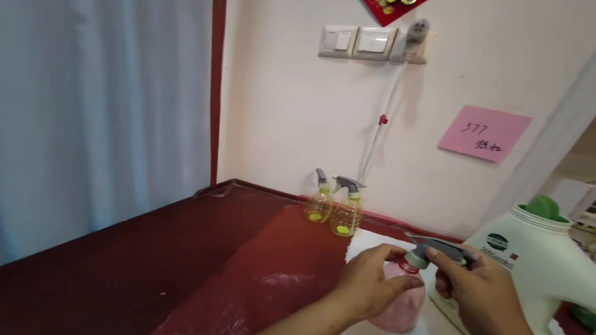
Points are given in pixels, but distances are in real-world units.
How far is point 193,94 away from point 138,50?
0.136 meters

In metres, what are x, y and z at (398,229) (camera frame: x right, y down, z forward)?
(0.280, 0.225, 0.568)

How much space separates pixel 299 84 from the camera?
563 mm

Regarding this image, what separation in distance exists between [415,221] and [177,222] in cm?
61.3

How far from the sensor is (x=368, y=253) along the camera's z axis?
295 millimetres

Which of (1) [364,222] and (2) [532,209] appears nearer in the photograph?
(2) [532,209]

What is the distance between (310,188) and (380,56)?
0.505 m

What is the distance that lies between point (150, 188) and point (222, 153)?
27.1cm

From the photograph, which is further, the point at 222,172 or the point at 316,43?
the point at 222,172

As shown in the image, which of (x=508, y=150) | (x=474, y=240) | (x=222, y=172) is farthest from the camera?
(x=222, y=172)

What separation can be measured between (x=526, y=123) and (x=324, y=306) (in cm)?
60.3

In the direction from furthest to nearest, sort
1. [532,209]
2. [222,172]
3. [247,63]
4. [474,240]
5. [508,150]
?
[222,172]
[247,63]
[508,150]
[474,240]
[532,209]

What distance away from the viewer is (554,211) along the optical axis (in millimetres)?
248

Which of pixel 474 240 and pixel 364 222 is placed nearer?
pixel 474 240

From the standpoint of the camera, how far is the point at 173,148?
540mm

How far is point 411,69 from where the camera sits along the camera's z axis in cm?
44.8

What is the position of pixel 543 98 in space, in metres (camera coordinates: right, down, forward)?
(0.511, -0.191, 0.387)

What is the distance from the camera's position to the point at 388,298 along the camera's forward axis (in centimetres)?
24.6

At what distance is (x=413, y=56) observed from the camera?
0.435 meters

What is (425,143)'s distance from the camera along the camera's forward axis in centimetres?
49.8

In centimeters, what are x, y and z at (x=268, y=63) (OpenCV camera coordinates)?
(-7.8, -37.3, 57.5)

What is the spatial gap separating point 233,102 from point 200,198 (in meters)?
0.391

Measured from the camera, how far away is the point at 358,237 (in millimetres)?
512
